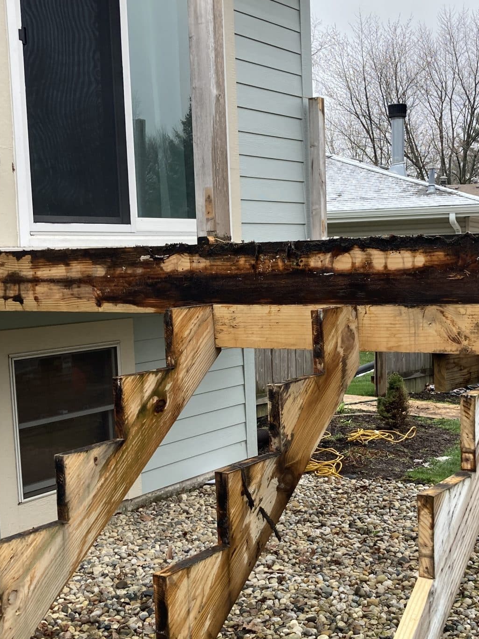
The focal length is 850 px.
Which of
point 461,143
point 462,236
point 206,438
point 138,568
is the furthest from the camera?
point 461,143

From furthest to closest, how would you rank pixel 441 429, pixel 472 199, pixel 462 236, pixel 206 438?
pixel 472 199
pixel 441 429
pixel 206 438
pixel 462 236

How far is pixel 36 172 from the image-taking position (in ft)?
16.5

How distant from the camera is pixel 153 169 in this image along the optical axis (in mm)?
5621

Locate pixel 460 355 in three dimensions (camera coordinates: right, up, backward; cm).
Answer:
(74, -12, -277)

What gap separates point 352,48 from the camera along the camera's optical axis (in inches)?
1383

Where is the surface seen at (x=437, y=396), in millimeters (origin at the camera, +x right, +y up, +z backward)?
(2825, -1094, -11818)

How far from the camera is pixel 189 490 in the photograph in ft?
22.0

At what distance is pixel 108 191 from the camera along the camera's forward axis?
5373 mm

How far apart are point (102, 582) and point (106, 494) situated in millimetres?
2908

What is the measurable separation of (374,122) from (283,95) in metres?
27.7

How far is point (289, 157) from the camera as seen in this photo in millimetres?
7320

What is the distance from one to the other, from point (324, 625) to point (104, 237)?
2.65 m

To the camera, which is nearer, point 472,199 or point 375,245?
point 375,245

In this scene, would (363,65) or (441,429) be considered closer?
(441,429)

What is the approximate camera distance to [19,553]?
189 centimetres

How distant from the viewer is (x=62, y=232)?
5104mm

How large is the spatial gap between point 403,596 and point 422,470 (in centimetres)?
316

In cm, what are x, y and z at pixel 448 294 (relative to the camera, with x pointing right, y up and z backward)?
(58, 7, -231)

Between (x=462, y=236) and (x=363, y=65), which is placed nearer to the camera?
(x=462, y=236)

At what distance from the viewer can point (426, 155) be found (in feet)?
106

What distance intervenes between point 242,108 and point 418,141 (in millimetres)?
27617

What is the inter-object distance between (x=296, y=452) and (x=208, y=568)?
39 cm
